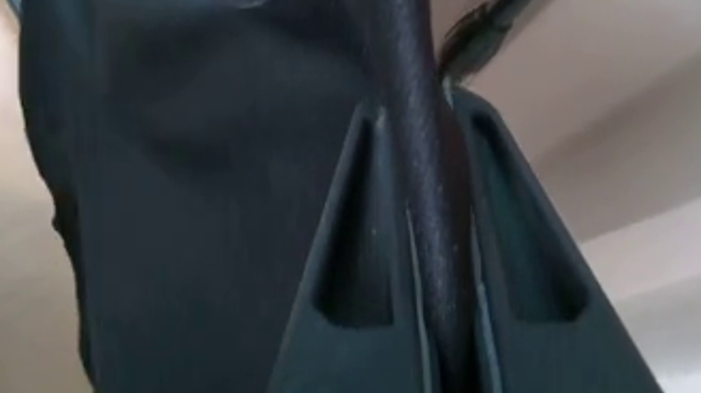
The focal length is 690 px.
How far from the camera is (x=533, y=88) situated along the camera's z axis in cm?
79.4

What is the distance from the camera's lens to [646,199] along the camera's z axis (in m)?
0.74

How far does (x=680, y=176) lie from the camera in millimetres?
694

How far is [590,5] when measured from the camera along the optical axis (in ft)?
2.21

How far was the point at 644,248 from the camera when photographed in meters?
0.77

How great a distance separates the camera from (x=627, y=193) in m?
0.76

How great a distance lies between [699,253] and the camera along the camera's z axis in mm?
722

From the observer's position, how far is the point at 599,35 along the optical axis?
2.263ft

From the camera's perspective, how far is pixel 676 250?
0.74 m
